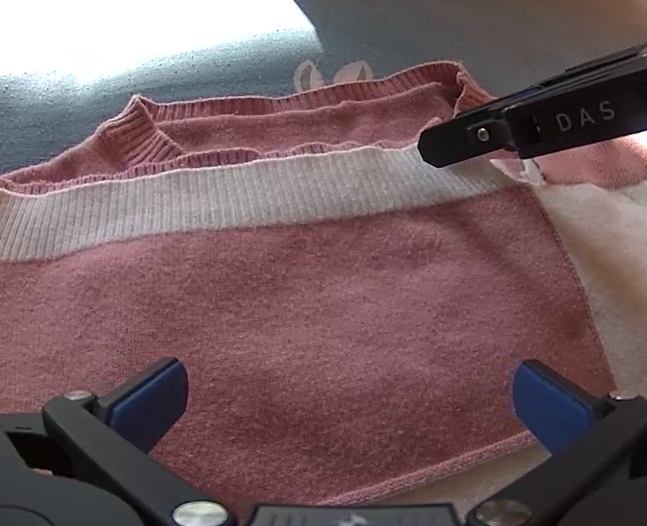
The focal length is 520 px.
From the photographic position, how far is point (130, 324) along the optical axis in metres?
0.177

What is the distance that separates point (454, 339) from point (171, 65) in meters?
0.220

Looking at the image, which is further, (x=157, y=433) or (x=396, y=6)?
(x=396, y=6)

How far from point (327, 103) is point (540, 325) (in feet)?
0.542

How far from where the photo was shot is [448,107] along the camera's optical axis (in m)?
0.291

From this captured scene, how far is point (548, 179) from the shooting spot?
0.256 m

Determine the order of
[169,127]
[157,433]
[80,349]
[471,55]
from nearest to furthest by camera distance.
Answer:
[157,433] → [80,349] → [169,127] → [471,55]

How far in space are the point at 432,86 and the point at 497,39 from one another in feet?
0.415

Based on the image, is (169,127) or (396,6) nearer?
(169,127)

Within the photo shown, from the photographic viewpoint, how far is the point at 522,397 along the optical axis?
0.128 m

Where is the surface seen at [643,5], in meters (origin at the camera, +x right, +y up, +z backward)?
(0.423, 0.342, -0.528)

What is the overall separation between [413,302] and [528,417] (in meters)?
0.088

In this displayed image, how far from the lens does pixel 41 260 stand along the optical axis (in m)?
0.190

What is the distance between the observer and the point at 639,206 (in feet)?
0.908

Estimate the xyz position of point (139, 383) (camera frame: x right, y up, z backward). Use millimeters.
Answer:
(-43, -28, -114)

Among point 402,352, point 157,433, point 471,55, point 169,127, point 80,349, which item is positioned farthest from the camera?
point 471,55

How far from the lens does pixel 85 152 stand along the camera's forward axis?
9.05 inches

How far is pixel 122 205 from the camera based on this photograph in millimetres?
208

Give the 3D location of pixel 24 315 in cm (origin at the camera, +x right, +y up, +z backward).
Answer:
(-11.7, -2.1, -17.7)

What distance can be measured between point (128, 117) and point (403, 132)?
148 millimetres

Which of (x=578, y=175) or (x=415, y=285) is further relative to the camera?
(x=578, y=175)

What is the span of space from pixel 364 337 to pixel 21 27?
296mm

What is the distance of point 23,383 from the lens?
162mm
